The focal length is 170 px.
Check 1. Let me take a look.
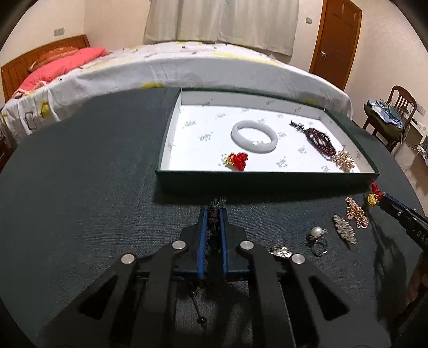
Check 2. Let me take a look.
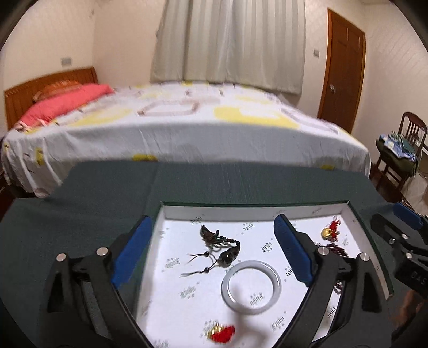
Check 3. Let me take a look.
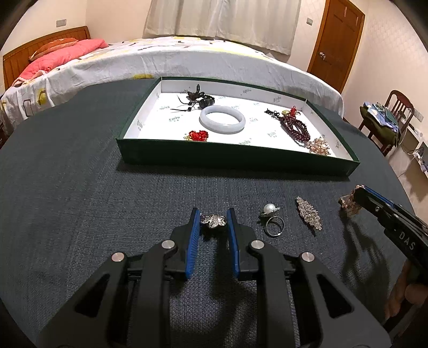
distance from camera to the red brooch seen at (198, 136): 19 centimetres
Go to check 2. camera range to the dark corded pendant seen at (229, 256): 18 centimetres
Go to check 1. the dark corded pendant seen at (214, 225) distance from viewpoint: 11 centimetres
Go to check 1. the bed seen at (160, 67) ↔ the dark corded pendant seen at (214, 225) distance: 51 centimetres
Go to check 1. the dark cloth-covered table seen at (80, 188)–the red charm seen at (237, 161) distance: 19 centimetres
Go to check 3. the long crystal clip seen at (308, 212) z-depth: 15 centimetres
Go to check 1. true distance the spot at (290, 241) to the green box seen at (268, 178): 6 centimetres
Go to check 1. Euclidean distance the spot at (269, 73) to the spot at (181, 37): 145 centimetres
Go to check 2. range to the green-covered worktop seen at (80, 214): 21 centimetres
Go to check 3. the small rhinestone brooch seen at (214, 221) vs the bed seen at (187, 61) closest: The small rhinestone brooch
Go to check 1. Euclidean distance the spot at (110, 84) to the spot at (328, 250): 67 centimetres
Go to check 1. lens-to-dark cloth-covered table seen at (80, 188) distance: 15 centimetres
